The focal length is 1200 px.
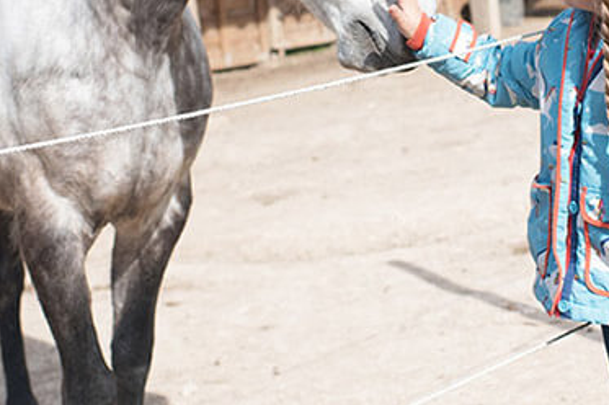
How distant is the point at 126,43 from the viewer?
2.76 m

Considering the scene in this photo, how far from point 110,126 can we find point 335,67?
8.49 metres

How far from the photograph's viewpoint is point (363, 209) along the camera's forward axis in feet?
21.1

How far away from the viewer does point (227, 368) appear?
4486 mm

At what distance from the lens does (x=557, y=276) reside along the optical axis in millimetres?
2313

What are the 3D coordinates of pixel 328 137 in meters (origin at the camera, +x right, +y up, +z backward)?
(0.17, 0.45, -8.37)

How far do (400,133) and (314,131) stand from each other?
26.9 inches

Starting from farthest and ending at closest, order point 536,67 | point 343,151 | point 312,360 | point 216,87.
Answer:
1. point 216,87
2. point 343,151
3. point 312,360
4. point 536,67

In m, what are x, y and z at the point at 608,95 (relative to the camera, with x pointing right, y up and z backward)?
(0.54, 0.19, -2.11)

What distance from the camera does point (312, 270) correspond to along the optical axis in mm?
5532

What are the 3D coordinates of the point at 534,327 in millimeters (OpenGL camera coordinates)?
(846, -460, -4392)

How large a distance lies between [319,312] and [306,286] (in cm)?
38

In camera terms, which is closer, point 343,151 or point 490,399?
point 490,399

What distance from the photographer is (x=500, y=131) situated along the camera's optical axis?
25.8 ft

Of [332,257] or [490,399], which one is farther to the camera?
[332,257]

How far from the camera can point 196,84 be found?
9.77ft

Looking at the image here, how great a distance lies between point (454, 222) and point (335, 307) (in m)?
1.22

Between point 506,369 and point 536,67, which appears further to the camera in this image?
point 506,369

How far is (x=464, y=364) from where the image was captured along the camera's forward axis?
13.5 ft

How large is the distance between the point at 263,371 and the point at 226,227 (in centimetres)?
211

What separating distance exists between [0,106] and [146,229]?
1.57 feet

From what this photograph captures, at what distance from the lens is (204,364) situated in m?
4.55

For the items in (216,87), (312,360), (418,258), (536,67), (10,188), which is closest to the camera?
(536,67)
